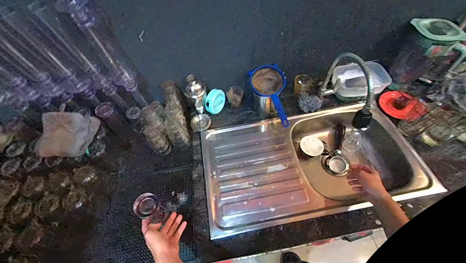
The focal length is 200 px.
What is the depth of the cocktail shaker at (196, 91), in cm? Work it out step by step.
Edges: (190, 74), (202, 113)
Real size ≈ 16.7 cm
Apparent size = √((202 - 190)² + (113 - 74)²) = 41 px
Distance from the camera = focal length · real size / apparent size = 200 · 16.7 / 41 = 81.5 cm
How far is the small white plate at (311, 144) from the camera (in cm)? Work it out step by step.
Edges: (299, 146), (324, 146)
Real size ≈ 10.5 cm
Apparent size = 324 - 299 = 25 px
Distance from the camera = focal length · real size / apparent size = 200 · 10.5 / 25 = 84.0 cm
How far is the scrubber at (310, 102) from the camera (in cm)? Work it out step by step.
Edges: (297, 102), (323, 102)
Real size ≈ 11.0 cm
Apparent size = 323 - 297 = 26 px
Distance from the camera = focal length · real size / apparent size = 200 · 11.0 / 26 = 84.6 cm
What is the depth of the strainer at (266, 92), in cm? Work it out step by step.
Edges: (270, 64), (284, 128)
Real size ≈ 24.9 cm
Apparent size = √((284 - 270)² + (128 - 64)²) = 66 px
Distance from the camera = focal length · real size / apparent size = 200 · 24.9 / 66 = 75.5 cm
